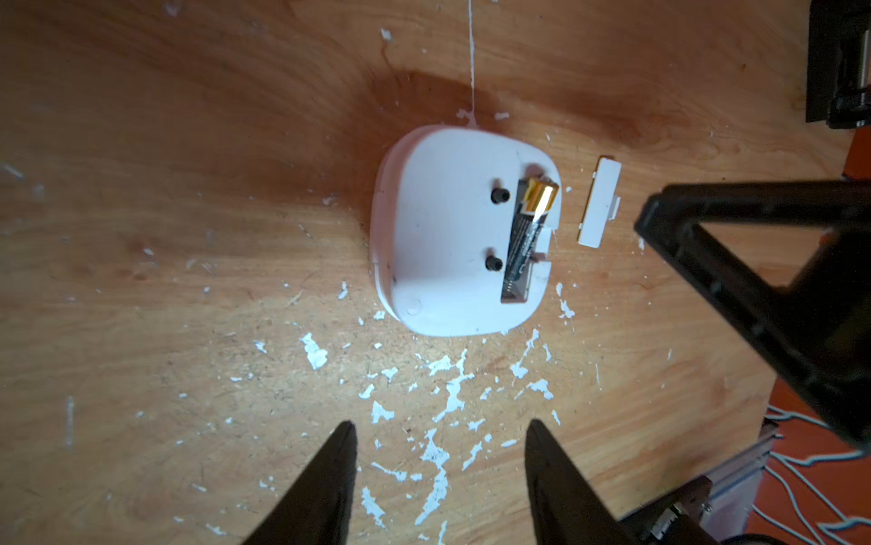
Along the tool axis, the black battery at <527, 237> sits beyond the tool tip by 2.8 in.
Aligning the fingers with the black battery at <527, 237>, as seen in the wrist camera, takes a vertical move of 1.3 in up.
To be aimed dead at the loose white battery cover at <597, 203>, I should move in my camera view up.
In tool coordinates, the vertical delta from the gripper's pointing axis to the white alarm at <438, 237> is 1.5 in up.
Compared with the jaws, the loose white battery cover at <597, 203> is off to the right.
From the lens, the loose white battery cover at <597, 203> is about 8.5 in away.
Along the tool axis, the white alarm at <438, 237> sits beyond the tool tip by 2.3 in.
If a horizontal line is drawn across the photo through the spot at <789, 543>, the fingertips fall above it.
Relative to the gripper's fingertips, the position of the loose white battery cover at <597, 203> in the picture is higher.
